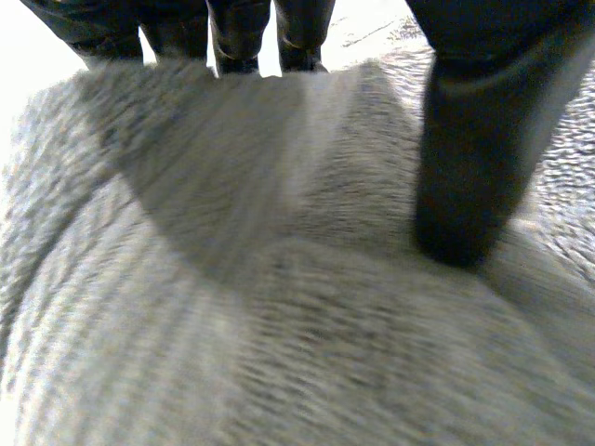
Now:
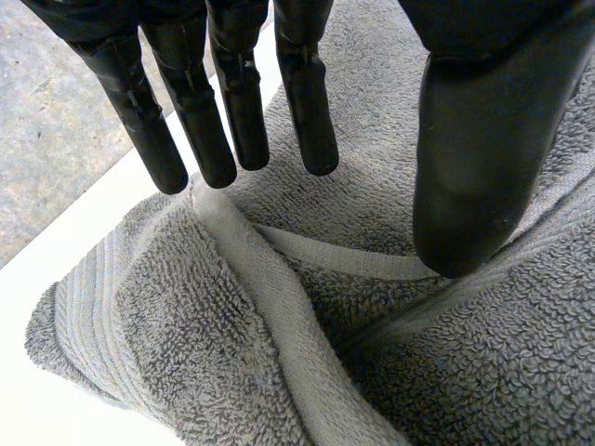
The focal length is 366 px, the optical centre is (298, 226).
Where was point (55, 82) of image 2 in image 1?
out of view
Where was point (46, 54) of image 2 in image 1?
out of view
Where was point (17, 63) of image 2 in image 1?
out of view
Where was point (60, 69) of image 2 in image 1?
out of view
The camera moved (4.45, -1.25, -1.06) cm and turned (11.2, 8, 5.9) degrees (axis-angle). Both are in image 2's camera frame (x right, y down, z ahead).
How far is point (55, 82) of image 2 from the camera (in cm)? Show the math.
Match in image 1: out of view, so can't triangulate
Depth ≈ 53.2 cm
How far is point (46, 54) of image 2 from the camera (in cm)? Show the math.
Match in image 1: out of view, so can't triangulate
Depth ≈ 51.9 cm
